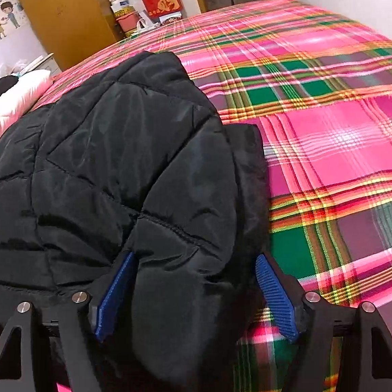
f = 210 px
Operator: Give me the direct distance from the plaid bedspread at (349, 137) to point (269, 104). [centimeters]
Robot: 10 cm.
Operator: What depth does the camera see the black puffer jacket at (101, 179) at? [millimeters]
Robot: 128 mm.
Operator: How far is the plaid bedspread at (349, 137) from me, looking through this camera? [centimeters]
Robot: 16 cm.
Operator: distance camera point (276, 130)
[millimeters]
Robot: 191 mm.
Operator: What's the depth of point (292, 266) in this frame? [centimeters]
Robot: 12 cm.
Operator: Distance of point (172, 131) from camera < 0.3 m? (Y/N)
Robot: Y.
